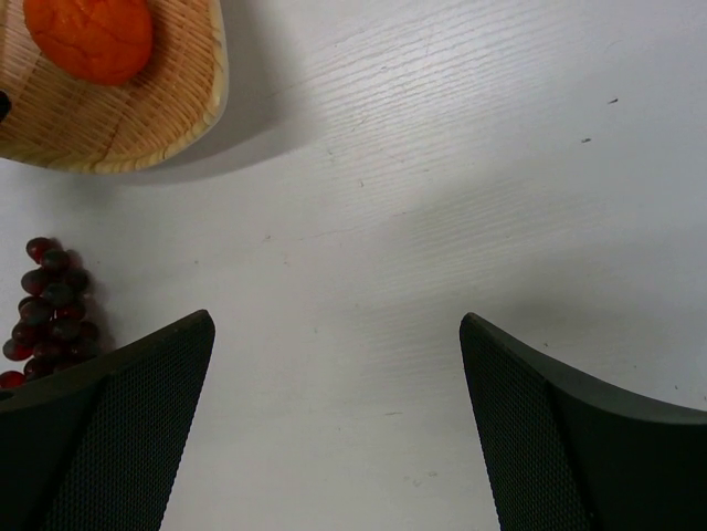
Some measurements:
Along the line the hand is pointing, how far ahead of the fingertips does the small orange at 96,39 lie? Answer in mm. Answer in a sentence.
Along the gripper's pointing direction, the small orange at 96,39 lies ahead of the fingertips by 175 mm.
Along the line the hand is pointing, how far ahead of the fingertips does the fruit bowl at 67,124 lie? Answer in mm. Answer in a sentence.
Along the gripper's pointing direction, the fruit bowl at 67,124 lies ahead of the fingertips by 190 mm.
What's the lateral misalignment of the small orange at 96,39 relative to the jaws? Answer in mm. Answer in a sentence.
I need to move sideways to line up with the small orange at 96,39, and the move is 142 mm left.
